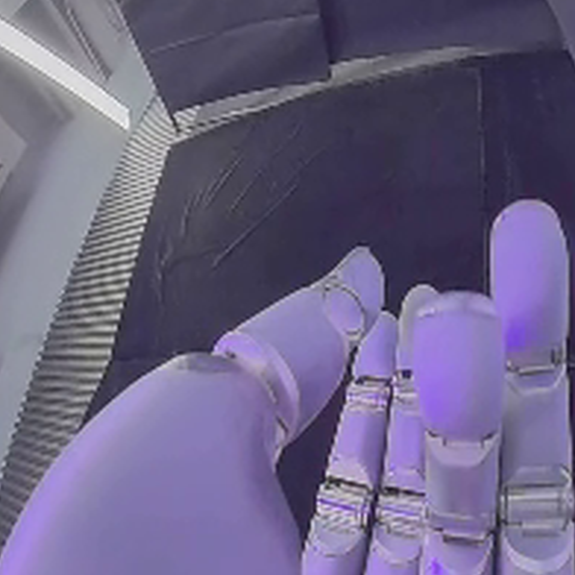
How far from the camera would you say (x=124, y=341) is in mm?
1128

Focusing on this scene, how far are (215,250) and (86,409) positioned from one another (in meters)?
0.531

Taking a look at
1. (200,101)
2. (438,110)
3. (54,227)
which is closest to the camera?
(438,110)

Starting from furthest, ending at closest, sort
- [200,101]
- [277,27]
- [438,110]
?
[200,101] > [277,27] > [438,110]

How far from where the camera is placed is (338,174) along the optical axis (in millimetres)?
1060

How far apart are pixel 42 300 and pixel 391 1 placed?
4.979ft

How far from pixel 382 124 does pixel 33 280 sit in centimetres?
147.9

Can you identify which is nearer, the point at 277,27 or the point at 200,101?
the point at 277,27

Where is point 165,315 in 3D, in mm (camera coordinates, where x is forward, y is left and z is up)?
(1095, 340, -54)

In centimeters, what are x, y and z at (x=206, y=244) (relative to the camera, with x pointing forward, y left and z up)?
(116.2, 23.2, 10.3)

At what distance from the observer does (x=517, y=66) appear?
984 mm

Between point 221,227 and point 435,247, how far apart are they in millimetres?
613

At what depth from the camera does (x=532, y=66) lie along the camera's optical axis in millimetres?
964

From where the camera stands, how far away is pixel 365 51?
3.971 ft

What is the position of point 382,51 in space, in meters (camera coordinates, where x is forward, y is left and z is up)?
(1.194, -0.291, 0.599)

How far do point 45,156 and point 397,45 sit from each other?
1.976 meters

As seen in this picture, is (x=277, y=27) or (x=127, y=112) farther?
(x=127, y=112)

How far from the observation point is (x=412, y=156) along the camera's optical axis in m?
0.978

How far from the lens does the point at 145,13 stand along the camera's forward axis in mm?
1247

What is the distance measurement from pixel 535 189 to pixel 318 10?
0.743 meters

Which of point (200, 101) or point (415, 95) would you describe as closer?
point (415, 95)

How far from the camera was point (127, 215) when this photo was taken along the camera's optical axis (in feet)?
4.936

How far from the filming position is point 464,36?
106.7cm
